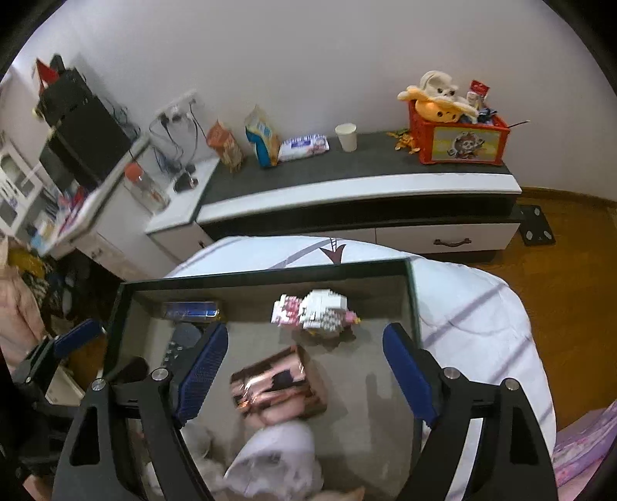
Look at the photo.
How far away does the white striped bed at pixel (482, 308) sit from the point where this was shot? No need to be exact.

The camera is 0.15 metres from the white striped bed at pixel (482, 308).

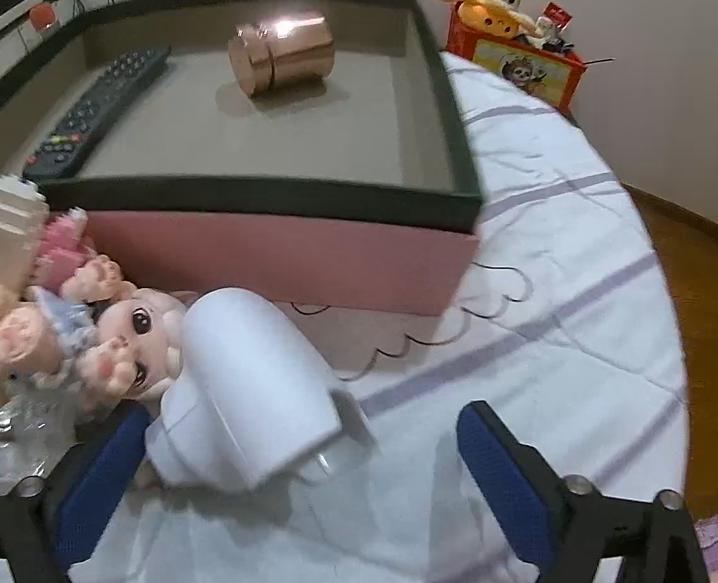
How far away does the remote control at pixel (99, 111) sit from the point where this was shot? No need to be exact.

The camera is 0.18 metres from the remote control at pixel (99, 111).

